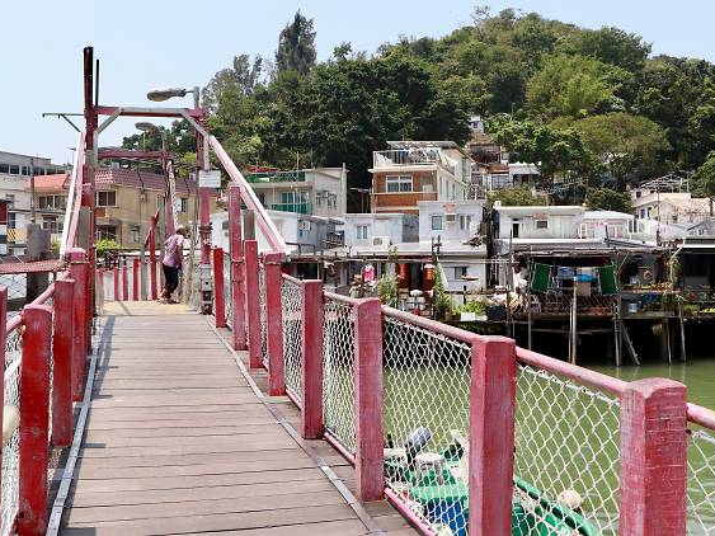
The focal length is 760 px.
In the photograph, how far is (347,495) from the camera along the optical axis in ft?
13.6

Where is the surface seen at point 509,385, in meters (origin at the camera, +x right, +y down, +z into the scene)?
(0.58, 0.45, 2.93)

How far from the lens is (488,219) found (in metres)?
36.0

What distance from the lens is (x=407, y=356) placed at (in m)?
5.21

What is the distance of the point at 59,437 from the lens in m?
4.83

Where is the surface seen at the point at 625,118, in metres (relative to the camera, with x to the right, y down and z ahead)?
(20.58, -11.46, 58.80)

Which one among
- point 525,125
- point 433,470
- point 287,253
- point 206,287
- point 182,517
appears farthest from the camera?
point 525,125

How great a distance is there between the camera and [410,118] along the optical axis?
52119mm

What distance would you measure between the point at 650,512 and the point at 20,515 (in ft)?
9.21

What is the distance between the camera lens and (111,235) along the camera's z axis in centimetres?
4523

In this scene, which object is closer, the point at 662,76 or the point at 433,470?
the point at 433,470

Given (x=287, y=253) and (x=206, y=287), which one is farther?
(x=206, y=287)

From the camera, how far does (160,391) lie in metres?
6.31

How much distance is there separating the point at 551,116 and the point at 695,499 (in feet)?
201

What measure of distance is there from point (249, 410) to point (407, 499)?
222cm

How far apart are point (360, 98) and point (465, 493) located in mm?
47250

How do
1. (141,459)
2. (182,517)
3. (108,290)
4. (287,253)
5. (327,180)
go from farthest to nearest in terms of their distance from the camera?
(327,180), (108,290), (287,253), (141,459), (182,517)

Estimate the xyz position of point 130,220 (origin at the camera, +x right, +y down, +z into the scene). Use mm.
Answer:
(-13759, -2883, 45903)

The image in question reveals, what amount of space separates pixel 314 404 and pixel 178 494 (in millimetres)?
1333

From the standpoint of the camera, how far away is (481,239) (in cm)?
3386

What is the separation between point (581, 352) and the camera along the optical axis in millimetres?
27288

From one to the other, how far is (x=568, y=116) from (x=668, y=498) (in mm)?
67294

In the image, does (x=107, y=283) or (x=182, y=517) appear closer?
(x=182, y=517)
